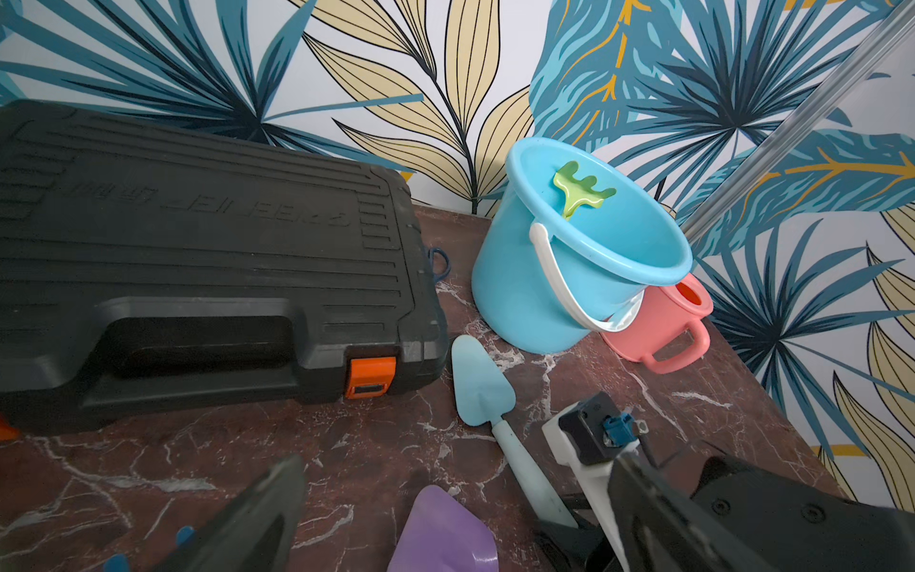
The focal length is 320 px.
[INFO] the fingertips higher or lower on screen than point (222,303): lower
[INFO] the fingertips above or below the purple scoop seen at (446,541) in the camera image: above
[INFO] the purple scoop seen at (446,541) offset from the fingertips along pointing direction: 3.0 inches
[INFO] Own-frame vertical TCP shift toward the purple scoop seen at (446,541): down
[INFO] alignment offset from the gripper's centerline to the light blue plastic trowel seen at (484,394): right 1.2 inches, down 6.7 inches
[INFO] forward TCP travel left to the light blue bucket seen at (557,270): 7.4 inches
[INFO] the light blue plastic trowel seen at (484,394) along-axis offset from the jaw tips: 7.8 inches
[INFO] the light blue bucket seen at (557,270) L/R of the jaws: right
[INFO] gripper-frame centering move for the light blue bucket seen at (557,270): right 3.4 inches, down 1.0 inches
